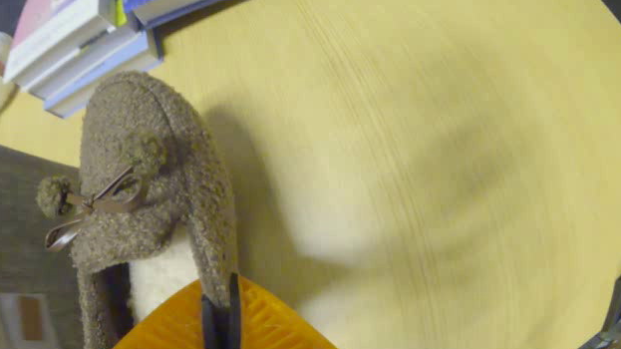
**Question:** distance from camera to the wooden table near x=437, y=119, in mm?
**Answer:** 263 millimetres

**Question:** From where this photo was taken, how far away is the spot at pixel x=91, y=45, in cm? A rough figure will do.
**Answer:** 26 centimetres

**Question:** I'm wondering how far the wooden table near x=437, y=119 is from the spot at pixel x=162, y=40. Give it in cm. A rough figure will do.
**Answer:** 31 centimetres

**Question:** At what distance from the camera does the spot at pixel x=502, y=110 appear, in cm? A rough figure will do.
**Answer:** 26 centimetres

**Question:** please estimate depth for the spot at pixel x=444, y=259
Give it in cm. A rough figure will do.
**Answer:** 24 centimetres

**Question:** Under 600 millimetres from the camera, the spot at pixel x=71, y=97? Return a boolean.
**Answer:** True

